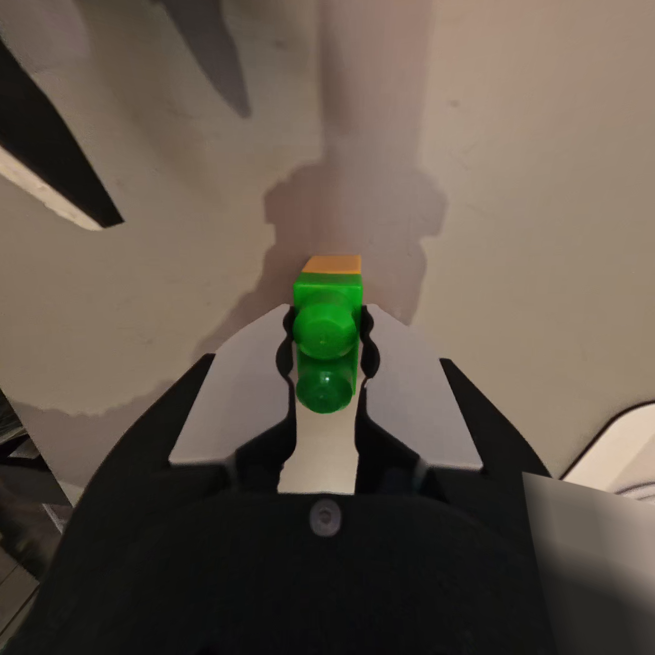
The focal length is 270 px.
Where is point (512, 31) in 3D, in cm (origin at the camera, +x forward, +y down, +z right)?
(11.9, -12.8, 8.0)

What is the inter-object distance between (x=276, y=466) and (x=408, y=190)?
14.9 centimetres

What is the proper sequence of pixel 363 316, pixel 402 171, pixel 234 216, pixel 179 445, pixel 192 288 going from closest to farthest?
pixel 179 445
pixel 363 316
pixel 402 171
pixel 234 216
pixel 192 288

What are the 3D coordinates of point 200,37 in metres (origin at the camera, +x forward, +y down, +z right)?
(0.131, -0.138, -0.060)

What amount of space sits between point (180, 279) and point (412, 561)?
0.20 m

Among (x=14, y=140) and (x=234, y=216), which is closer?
(x=14, y=140)

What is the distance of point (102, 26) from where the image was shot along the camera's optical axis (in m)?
0.13

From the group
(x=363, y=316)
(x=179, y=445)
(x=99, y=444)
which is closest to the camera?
(x=179, y=445)

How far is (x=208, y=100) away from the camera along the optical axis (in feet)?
0.47

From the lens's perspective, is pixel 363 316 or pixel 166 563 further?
pixel 363 316

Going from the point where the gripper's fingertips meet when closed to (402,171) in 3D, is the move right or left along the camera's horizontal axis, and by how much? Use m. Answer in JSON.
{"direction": "right", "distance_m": 0.040}

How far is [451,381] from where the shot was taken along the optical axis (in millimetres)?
84

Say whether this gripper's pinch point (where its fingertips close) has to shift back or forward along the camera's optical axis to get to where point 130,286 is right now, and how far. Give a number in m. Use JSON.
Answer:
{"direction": "forward", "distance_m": 0.055}

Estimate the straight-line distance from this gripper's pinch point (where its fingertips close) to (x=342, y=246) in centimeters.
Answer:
4.9

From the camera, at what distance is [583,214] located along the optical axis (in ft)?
0.48

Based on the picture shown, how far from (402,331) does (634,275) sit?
0.523ft

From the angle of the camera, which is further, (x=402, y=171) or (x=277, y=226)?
(x=277, y=226)

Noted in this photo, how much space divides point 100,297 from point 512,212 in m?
0.28

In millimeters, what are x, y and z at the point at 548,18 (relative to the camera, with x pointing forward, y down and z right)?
(116, -130, 93)

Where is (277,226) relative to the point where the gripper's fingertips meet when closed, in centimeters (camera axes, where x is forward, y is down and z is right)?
(2.4, -5.3, -3.0)

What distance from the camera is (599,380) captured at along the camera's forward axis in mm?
192

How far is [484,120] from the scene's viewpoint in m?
0.13

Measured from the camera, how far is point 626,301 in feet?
0.54

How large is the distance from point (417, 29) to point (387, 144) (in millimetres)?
43

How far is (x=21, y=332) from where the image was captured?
0.753ft

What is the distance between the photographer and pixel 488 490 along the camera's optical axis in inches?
2.26

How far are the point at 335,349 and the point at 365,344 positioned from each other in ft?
0.06
